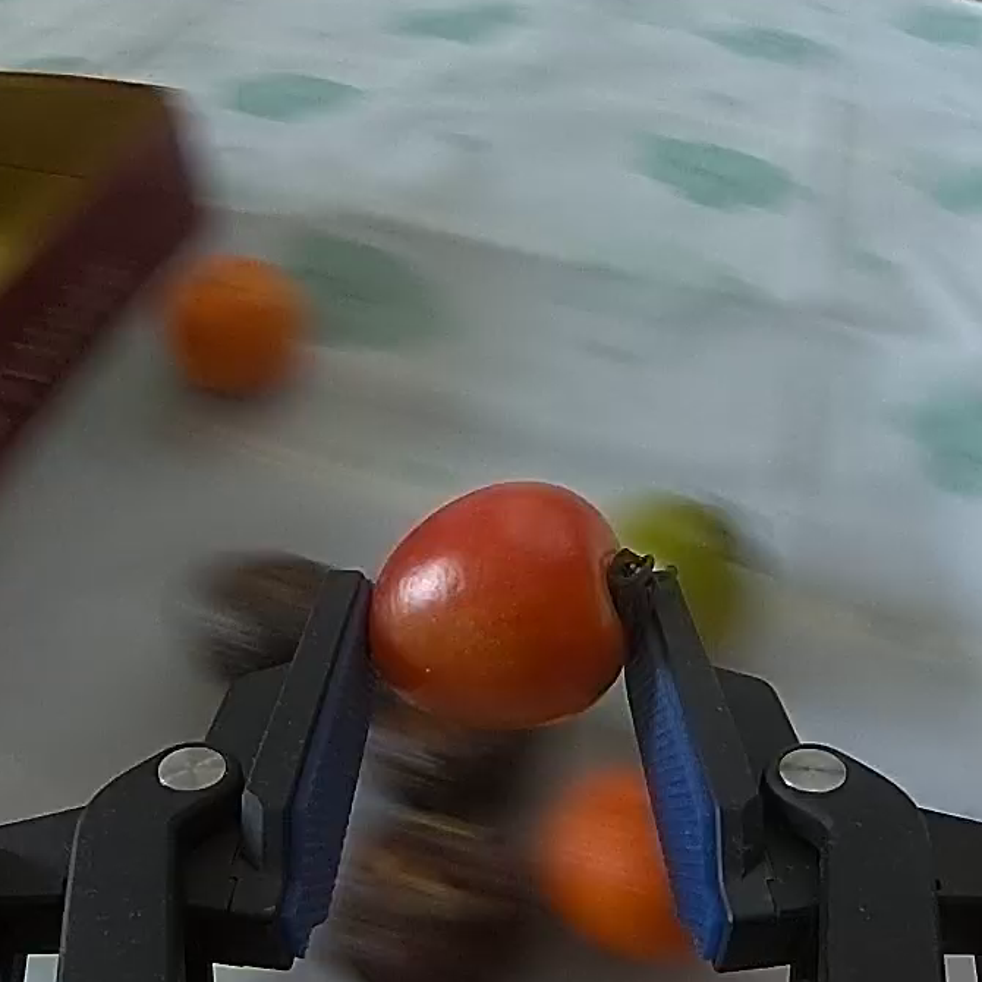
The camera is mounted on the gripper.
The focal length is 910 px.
Question: With x set to the green fruit at [676, 531]'s center column, would img[:, :x] contain the glossy red tomato at [496, 623]'s center?
A) yes B) no
Answer: A

Question: If a photographer sorted just the green fruit at [676, 531] and the glossy red tomato at [496, 623] into near and far layers, would the green fruit at [676, 531] go in the foreground or the background?
A) the foreground B) the background
Answer: B

Question: When a scanner sweeps this picture from top to bottom, does it reach the glossy red tomato at [496, 623] later than the orange at [603, 881]?
A) no B) yes
Answer: A

Question: To make the green fruit at [676, 531]'s bounding box enclose the glossy red tomato at [496, 623] as well, do you extend it on the right or left side?
A) left B) right
Answer: A

Question: If the photo is cropped starting at the upper edge, would the green fruit at [676, 531] be removed before the orange at [603, 881]?
A) no B) yes
Answer: B

Question: Does `assert z(the green fruit at [676, 531]) <= z(the glossy red tomato at [496, 623])` pass, with z the distance along the camera's optical axis?
A) no B) yes
Answer: A

